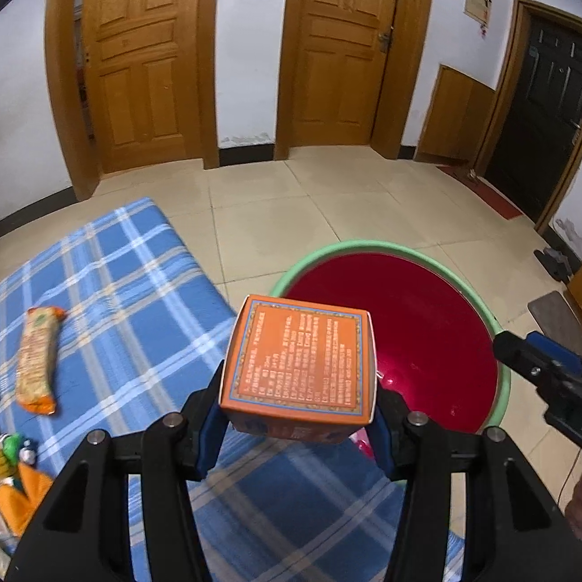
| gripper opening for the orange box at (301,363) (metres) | 0.050 |
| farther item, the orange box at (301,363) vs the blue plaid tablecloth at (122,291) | blue plaid tablecloth |
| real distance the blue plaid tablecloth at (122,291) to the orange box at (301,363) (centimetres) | 20.4 |
